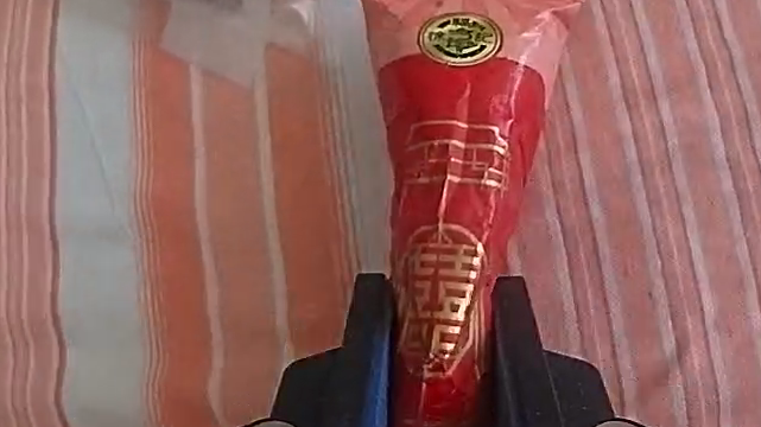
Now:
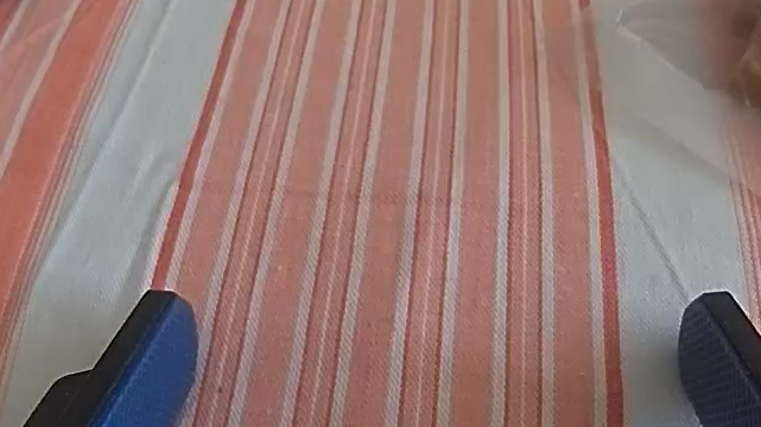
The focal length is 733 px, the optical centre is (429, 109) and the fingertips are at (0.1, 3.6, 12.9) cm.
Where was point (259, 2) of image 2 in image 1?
out of view
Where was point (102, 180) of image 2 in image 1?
out of view
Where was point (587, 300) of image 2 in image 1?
[41, 153]
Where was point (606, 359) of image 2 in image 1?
[49, 197]
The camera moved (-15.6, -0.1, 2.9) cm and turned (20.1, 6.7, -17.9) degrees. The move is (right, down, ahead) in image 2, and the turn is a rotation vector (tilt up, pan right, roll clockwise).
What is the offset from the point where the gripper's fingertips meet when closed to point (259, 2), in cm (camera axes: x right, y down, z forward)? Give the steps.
Match in image 1: out of view, so can't triangulate
Estimated depth ≈ 17.0 cm
Right of the camera ≈ -4.1 cm
Down from the camera ≈ -2.5 cm
Offset = (right, down, depth) - fingertips = (-4.1, -2.5, 17.0) - (0.1, 3.6, 12.9) = (-4.2, -6.1, 4.1) cm
Between the fingers? no
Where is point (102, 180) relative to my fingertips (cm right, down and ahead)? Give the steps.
Match in image 1: out of view, so can't triangulate
Estimated depth ≈ 13.9 cm
Right of the camera ≈ -6.7 cm
Down from the camera ≈ 1.5 cm
Offset = (right, down, depth) - fingertips = (-6.7, 1.5, 13.9) - (0.1, 3.6, 12.9) = (-6.8, -2.1, 1.0) cm
Between the fingers? no
